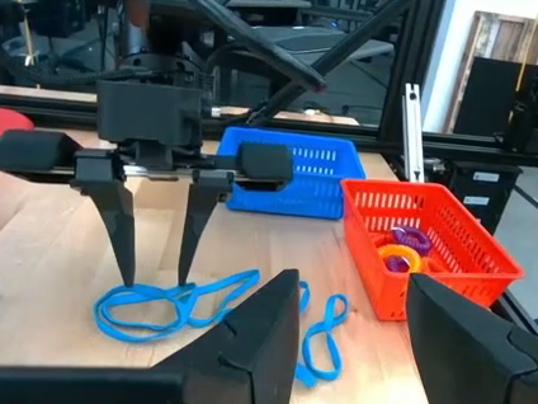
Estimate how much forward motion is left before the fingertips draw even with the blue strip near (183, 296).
Still 0.179 meters.

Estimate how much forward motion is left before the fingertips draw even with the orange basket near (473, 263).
Still 0.226 meters.

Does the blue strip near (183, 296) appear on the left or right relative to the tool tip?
Pretty sure it's left.

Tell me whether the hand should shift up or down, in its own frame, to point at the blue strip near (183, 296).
The gripper should go down.

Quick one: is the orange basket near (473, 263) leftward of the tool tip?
No.

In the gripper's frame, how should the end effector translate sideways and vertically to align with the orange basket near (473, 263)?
It's 0.130 meters right and 0.106 meters down.

